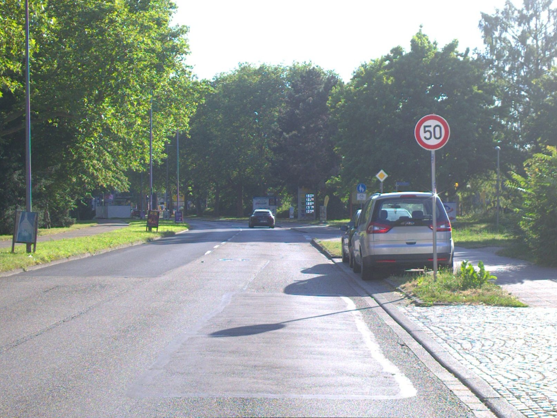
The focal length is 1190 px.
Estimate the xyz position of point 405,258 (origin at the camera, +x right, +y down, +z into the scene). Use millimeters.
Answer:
(2414, 936, 22603)

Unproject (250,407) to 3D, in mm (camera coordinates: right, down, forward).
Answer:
(-203, 1438, 8731)

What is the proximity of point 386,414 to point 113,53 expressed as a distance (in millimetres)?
46174

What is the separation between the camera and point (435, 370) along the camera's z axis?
10.8m

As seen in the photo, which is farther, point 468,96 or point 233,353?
point 468,96

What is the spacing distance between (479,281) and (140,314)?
608 cm

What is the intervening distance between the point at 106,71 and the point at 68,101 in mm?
2350

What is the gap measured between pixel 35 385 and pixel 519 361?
14.5ft

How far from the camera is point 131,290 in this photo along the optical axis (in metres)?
19.8

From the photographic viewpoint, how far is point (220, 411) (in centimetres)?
851

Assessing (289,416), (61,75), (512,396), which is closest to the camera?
(289,416)

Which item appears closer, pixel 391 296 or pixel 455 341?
pixel 455 341

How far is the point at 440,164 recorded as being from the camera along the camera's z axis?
251 feet

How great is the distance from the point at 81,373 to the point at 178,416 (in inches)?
87.0

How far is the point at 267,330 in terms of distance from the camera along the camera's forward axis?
13920 mm

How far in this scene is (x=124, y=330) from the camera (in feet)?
45.3

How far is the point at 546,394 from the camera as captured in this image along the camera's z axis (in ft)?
29.8

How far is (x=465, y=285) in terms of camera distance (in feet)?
62.2

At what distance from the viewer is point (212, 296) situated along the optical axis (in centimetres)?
1850

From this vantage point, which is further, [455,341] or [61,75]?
[61,75]

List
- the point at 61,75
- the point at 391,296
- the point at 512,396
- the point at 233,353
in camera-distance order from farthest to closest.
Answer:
the point at 61,75 → the point at 391,296 → the point at 233,353 → the point at 512,396

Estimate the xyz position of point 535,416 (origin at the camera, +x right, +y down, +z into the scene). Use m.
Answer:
(1.78, 1.43, 8.24)

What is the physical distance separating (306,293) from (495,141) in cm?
5931
